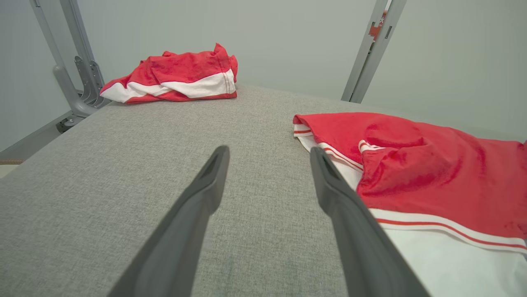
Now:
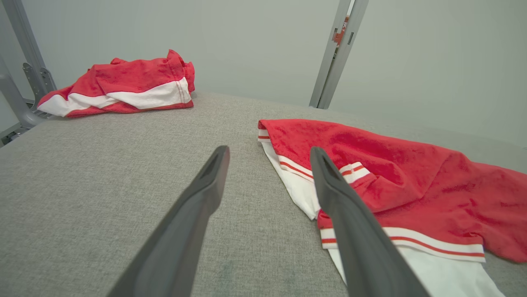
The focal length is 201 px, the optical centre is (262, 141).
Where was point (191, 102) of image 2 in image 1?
[235, 93]
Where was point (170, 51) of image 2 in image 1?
[217, 44]
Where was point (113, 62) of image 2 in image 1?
[164, 55]
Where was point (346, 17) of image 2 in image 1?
[384, 12]
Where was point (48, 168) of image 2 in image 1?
[118, 146]
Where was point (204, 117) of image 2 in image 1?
[247, 107]
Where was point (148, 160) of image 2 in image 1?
[202, 143]
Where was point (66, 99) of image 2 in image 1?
[125, 87]
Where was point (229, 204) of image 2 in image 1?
[279, 185]
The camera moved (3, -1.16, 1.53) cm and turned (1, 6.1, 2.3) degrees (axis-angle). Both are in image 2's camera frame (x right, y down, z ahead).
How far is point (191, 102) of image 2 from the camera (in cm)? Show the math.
In image 1: (235, 93)
Lens distortion: small
With the camera's turn undone = (235, 93) rotated by (-1, -6.1, -2.3) degrees = (211, 97)
Disparity in x = 211 - 191 = 20 px
Pixels from centre = 211 - 262 = -51 px
Depth = (focal length * move right - pixels from centre * move ahead) / disparity = (201 * 3 - (-51) * 1.53) / 20 = (603 - (-78.03)) / 20 = 681.03 / 20 = 34.1 cm
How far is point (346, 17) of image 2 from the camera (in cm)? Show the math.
In image 1: (384, 12)
Lens distortion: small
With the camera's turn undone = (384, 12) rotated by (-1, -6.1, -2.3) degrees = (351, 20)
Disparity in x = 351 - 346 = 5 px, too small to triangulate
Depth ≈ 58.6 cm
